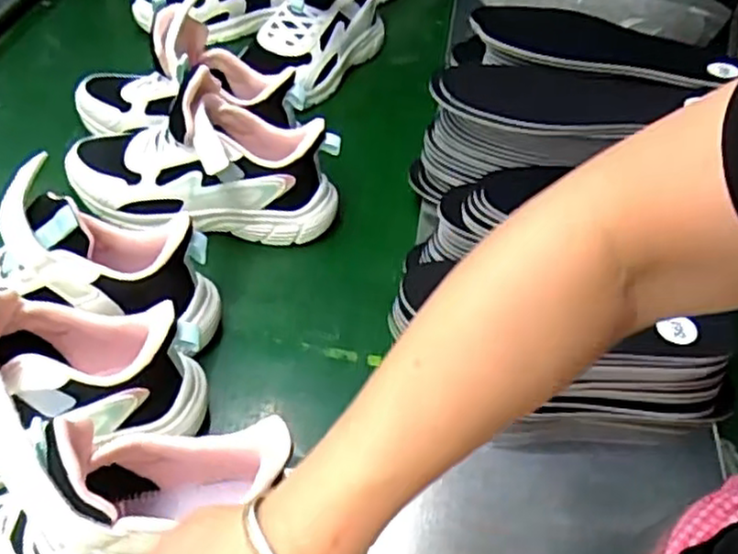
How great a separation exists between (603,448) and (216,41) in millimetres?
722

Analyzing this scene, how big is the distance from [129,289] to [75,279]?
0.038 meters

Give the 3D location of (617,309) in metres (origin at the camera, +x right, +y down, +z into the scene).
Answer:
(0.100, 0.013, 0.287)

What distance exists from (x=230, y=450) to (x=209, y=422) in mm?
119

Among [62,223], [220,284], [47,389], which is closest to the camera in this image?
[47,389]

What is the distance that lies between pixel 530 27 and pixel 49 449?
27.53 inches

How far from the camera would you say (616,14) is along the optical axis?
886 millimetres

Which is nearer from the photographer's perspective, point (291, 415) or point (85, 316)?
point (85, 316)

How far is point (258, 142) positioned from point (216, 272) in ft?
0.441

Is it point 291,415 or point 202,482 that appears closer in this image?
point 202,482

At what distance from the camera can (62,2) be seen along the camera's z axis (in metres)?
0.994

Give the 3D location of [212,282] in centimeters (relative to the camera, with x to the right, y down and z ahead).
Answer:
(-13.4, 0.5, 60.1)

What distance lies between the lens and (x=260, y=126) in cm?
65.5

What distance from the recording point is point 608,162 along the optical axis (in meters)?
0.282

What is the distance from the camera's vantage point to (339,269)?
0.678 metres

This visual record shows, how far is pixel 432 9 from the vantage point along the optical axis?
3.587 feet

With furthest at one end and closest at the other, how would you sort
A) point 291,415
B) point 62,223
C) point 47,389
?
point 291,415
point 62,223
point 47,389

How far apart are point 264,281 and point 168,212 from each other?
11.2cm

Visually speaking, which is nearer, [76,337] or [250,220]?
[76,337]

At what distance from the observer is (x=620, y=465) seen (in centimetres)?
50.1

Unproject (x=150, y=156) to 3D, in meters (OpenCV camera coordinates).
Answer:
(-0.198, -0.109, 0.636)

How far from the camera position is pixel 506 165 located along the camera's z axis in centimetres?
62.8

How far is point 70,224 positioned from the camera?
48.9cm
